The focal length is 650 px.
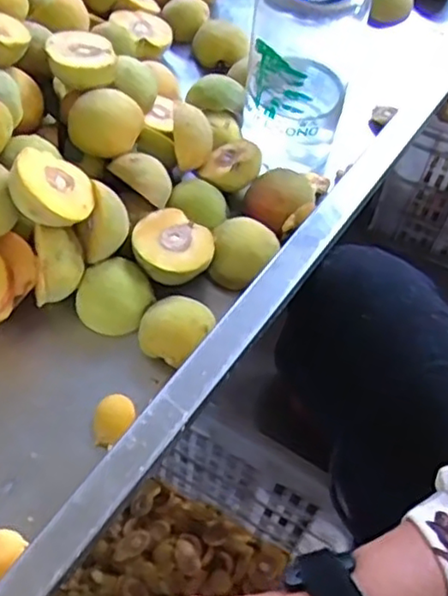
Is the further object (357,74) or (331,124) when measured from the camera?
(357,74)

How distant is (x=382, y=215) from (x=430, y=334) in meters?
0.602

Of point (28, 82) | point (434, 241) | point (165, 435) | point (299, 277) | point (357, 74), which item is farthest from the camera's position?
point (434, 241)

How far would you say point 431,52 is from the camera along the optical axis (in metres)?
0.848

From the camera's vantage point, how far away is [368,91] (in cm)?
95.1

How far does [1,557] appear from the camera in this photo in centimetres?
40.6

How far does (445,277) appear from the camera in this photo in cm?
109.0

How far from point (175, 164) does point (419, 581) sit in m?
0.390

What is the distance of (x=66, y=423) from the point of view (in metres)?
0.471

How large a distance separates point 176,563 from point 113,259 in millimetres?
398

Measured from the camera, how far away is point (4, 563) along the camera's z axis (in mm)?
405

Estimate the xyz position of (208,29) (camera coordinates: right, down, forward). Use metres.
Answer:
(-0.017, -0.296, 0.699)

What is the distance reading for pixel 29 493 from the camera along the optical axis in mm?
442

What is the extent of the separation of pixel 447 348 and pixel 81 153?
1.096 feet

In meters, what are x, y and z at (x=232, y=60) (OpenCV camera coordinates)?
(0.009, -0.263, 0.703)

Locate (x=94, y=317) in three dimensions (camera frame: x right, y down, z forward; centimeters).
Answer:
(-10.0, 1.5, 50.7)

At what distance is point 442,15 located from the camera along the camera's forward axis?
2.602ft

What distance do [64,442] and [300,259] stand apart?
215mm

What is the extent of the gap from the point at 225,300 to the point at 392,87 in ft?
1.812

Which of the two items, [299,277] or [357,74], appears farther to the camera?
[357,74]

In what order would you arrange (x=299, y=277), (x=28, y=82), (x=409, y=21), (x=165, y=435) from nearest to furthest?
(x=165, y=435) < (x=299, y=277) < (x=28, y=82) < (x=409, y=21)

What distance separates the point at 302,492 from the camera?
2.016ft

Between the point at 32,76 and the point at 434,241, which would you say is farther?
the point at 434,241
